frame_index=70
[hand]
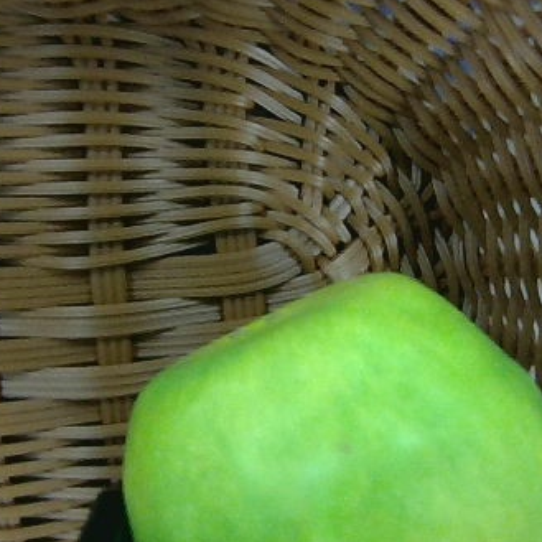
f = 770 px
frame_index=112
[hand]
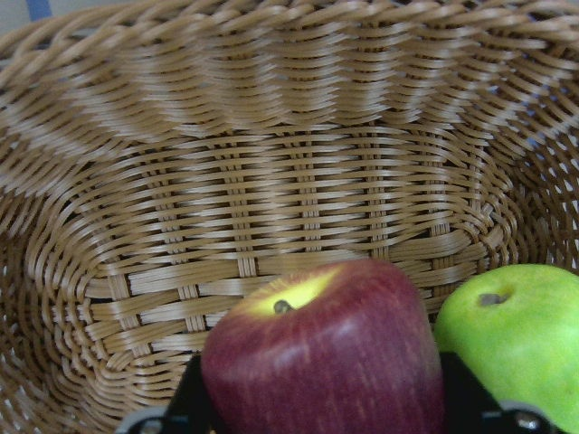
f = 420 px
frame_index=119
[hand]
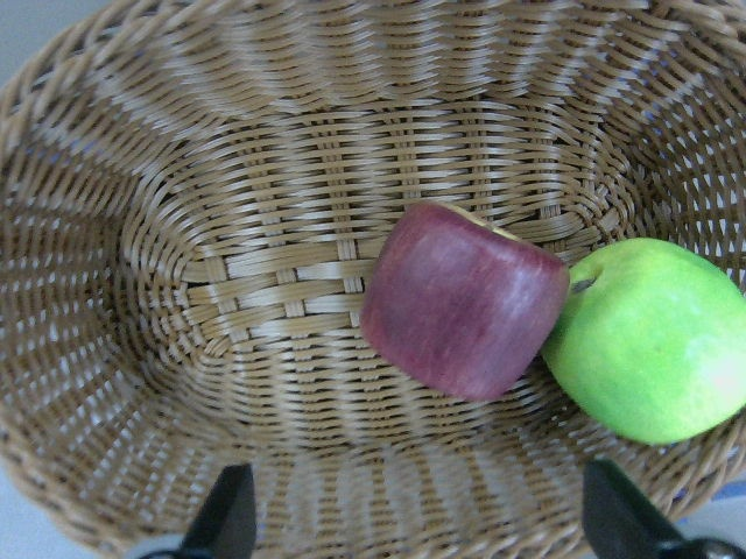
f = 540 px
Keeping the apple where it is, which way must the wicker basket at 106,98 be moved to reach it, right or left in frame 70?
right

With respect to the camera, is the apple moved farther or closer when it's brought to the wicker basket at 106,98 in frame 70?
farther

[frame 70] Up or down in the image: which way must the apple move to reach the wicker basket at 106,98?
up

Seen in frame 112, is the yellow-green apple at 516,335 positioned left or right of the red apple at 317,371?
right

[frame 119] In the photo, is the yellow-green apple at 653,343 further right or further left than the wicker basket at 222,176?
right

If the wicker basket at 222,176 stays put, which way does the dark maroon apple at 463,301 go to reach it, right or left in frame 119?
left

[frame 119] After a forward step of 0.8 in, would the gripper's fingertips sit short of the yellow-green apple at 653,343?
yes

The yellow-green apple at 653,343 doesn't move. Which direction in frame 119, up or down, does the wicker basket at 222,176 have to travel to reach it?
down

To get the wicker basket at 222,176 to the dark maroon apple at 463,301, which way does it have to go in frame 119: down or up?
down

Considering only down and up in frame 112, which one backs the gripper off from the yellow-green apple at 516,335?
down

